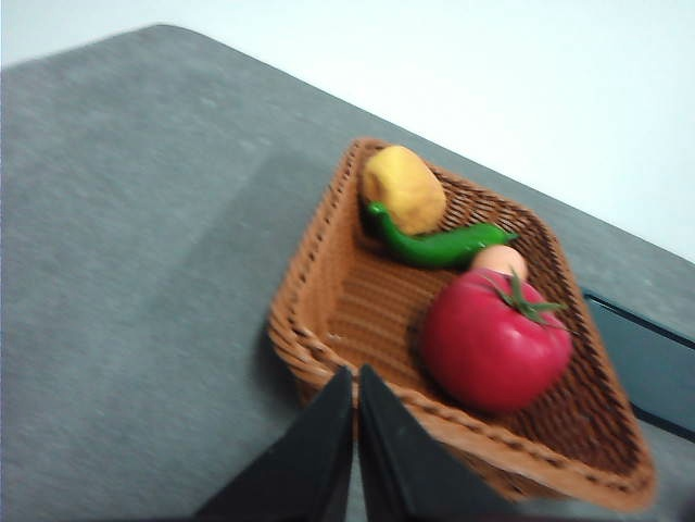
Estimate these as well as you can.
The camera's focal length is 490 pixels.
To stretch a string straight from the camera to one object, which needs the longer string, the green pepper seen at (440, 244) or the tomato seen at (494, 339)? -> the green pepper
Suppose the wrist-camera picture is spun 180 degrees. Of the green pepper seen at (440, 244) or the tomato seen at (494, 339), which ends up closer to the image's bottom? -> the green pepper
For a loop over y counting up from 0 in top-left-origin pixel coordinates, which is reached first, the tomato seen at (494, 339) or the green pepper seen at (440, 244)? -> the green pepper
